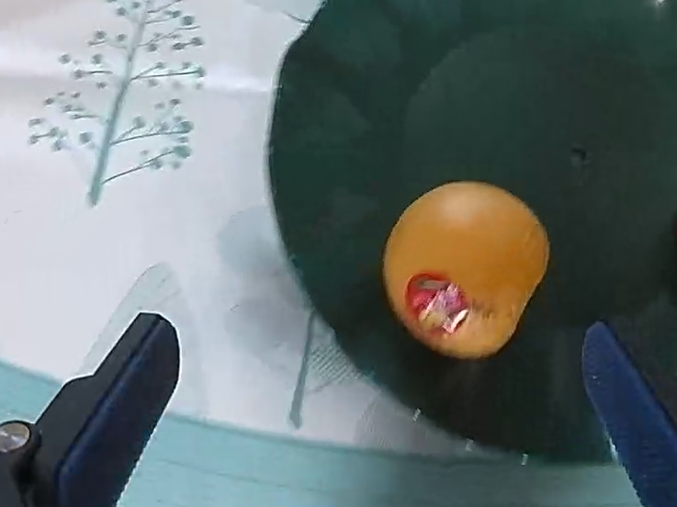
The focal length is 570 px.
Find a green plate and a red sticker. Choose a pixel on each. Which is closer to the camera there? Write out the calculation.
Green plate: at (558, 68), depth ≈ 24.4 cm
Red sticker: at (441, 309), depth ≈ 16.2 cm
Depths: 16.2 < 24.4
Closer: red sticker
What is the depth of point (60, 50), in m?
0.248
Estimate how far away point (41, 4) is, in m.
0.261
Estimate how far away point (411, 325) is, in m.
0.174
